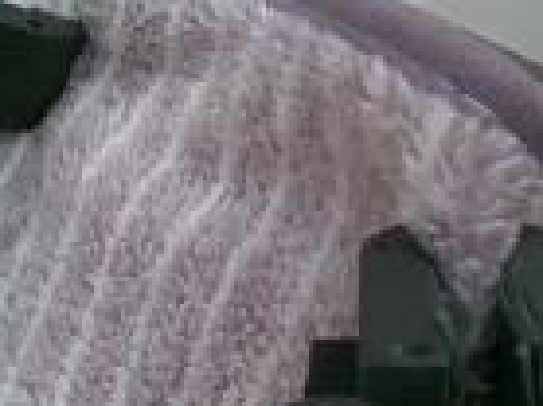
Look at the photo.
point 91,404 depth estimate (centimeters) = 15.5
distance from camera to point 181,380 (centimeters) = 13.9
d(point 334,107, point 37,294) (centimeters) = 7.0
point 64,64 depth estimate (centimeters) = 16.4
